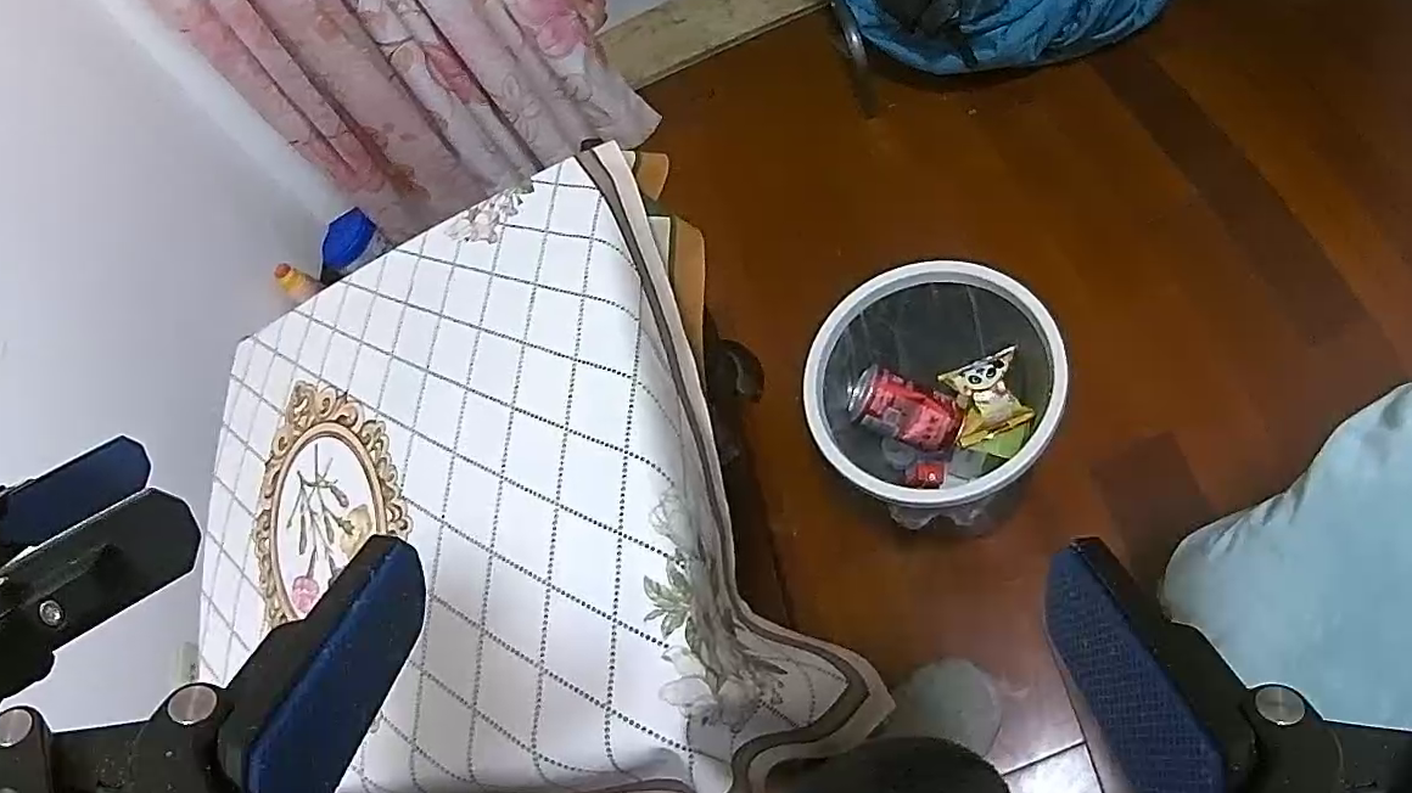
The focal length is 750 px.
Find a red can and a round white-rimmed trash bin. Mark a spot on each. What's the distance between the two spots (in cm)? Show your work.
Red can: at (884, 400), depth ≈ 73.0 cm
Round white-rimmed trash bin: at (924, 318), depth ≈ 76.5 cm
Difference across the image ≈ 9.6 cm
Depth difference = 76.5 − 73.0 = 3.5 cm
Total distance = √(difference across the image² + depth difference²) = √(9.6² + 3.5²) = 10.2 cm
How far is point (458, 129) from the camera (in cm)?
127.1
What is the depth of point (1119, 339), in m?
0.880
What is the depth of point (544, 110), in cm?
132.6
